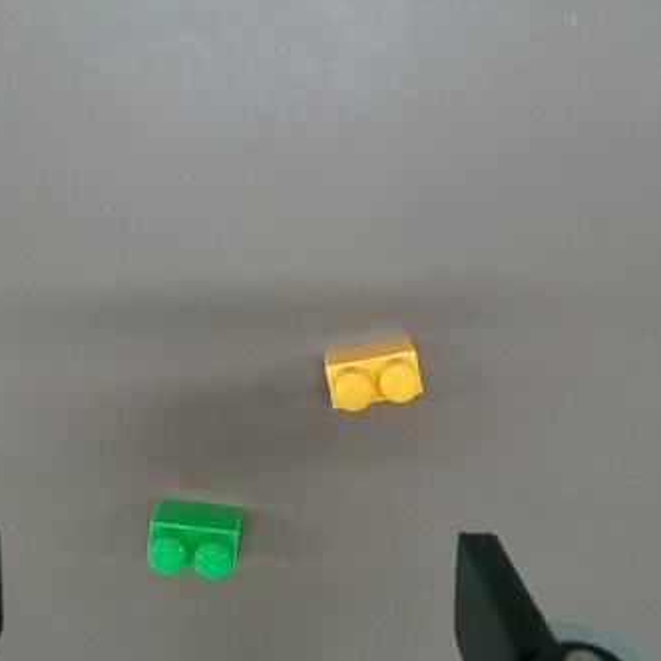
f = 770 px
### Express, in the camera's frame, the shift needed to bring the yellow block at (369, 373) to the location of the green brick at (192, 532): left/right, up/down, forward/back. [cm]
left 12.1 cm, down 11.6 cm, forward 2.7 cm

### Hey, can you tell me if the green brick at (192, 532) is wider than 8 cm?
no

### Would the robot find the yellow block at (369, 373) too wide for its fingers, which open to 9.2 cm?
no

